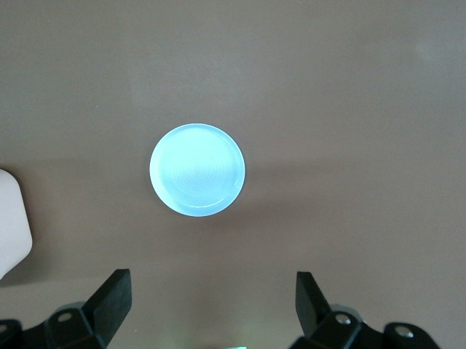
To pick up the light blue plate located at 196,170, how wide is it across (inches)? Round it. Roughly 7 in.
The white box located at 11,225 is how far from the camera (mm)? Roughly 507 mm.
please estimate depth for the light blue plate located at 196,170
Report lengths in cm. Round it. Roughly 56 cm.
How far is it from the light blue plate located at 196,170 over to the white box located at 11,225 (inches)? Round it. Roughly 14 in.
